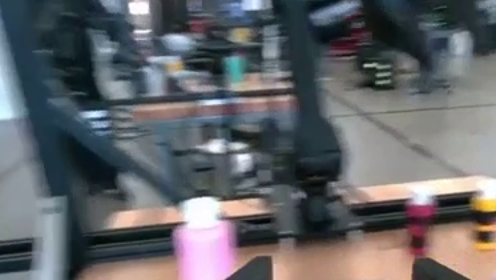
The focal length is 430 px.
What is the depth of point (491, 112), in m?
5.036
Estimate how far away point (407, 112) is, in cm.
520.0
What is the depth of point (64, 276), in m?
0.583
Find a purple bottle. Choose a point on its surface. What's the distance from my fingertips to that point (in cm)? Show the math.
Where the fingertips would meet: at (348, 275), depth ~ 10.9 cm
Purple bottle: at (204, 236), depth ~ 40.3 cm
Forward = object depth - fingertip depth = 40.3 - 10.9 = 29.4 cm
Right of the fingertips ~ -10.6 cm
Down from the fingertips ~ 1.4 cm
Straight-line distance = sqrt(forward**2 + right**2 + down**2) = sqrt(29.4**2 + (-10.6)**2 + 1.4**2) = 31.3 cm
